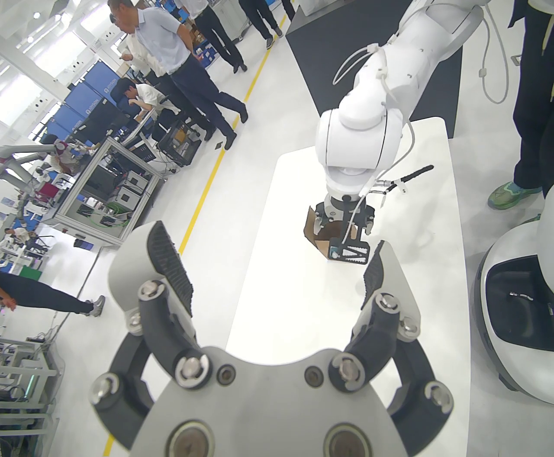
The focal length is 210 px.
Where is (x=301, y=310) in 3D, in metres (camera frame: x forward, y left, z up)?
(0.577, -0.089, -0.222)

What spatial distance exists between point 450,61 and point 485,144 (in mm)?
544

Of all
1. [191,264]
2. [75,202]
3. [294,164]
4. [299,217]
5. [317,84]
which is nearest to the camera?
[299,217]

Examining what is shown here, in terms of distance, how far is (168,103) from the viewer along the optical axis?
305.3cm

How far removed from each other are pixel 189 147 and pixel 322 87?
97.44 inches

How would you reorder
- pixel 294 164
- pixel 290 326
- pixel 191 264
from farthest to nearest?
pixel 191 264, pixel 294 164, pixel 290 326

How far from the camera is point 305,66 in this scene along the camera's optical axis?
3.522 ft

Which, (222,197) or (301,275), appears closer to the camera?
(301,275)

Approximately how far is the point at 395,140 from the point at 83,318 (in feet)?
12.901

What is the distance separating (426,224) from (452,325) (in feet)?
0.774

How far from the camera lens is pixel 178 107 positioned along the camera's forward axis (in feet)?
10.213

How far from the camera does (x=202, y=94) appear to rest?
2217 millimetres

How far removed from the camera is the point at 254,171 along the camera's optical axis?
2118 mm

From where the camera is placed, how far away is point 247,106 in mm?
2903

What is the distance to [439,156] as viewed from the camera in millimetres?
555

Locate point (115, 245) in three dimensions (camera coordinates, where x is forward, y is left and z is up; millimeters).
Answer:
(2740, 2107, -186)

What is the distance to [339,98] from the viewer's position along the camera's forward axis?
1178 millimetres

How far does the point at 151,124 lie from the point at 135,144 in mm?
386

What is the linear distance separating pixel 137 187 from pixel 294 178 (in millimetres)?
2899

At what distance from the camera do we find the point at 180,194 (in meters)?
2.757

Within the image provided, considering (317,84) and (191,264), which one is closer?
(317,84)

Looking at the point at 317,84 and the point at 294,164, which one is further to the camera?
the point at 317,84

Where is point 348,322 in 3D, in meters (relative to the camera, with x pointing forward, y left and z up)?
(0.503, -0.193, -0.223)
